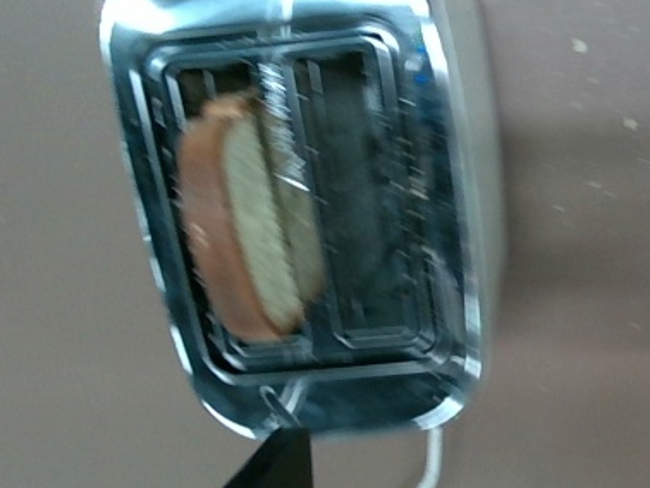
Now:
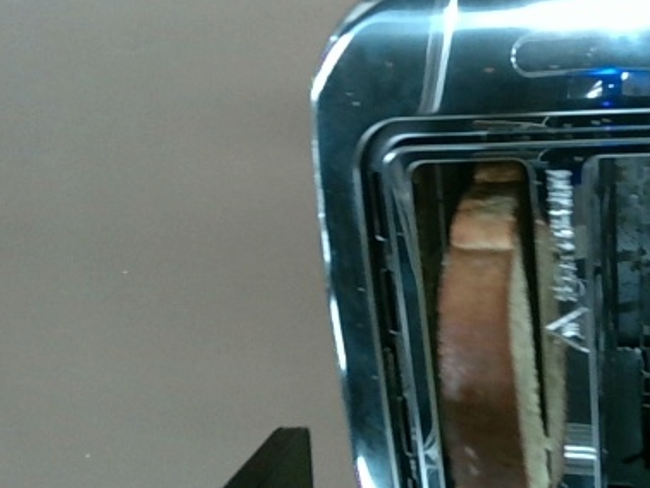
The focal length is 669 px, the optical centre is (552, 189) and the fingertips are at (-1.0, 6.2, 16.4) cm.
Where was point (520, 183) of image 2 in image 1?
[251, 78]
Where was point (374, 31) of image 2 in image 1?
out of view
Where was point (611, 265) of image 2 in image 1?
[321, 132]
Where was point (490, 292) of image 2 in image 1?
[212, 135]
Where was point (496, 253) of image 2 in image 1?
[223, 116]
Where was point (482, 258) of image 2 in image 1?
[212, 119]
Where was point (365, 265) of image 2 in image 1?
[148, 140]
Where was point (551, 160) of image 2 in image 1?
[263, 59]
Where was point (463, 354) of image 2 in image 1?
[193, 172]
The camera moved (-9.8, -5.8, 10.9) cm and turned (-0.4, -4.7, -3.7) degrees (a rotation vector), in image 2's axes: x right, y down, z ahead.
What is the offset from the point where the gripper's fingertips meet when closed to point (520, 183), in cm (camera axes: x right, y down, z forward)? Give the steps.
In image 1: (251, 78)
Lens distortion: small
Without the rotation = (251, 78) rotated by (0.4, 4.7, 3.7) degrees = (322, 60)
Parallax in x = 322 - 520 = -198 px
Pixels from centre = 322 - 552 = -230 px
Depth = (focal length * move right - pixels from centre * move ahead) / parallax = (669 * (-9.8) - (-230) * 10.9) / (-198) = (-6556.2 - (-2507)) / (-198) = -4049.2 / (-198) = 20.5 cm
Right of the camera = (x - centre x) * depth / focal length = (520 - 552) * 20.5 / 669 = -1.0 cm
Down from the camera = (y - centre y) * depth / focal length = (183 - 189) * 20.5 / 669 = -0.2 cm
From the fingertips = (right, down, depth) - fingertips = (-1.0, -0.2, 20.5) - (-1.0, 6.2, 16.4) = (0.0, -6.4, 4.1) cm
Would the fingertips close on that exact spot? no
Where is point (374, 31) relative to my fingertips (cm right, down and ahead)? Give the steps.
In image 1: out of view, so can't triangulate
Estimated depth: about 18.4 cm
Right of the camera = (x - centre x) * depth / focal length = (374 - 552) * 18.4 / 669 = -4.9 cm
Down from the camera = (y - centre y) * depth / focal length = (31 - 189) * 18.4 / 669 = -4.3 cm
From the fingertips = (right, down, depth) - fingertips = (-4.9, -4.3, 18.4) - (-1.0, 6.2, 16.4) = (-3.9, -10.5, 2.0) cm
Would the fingertips close on that exact spot? no
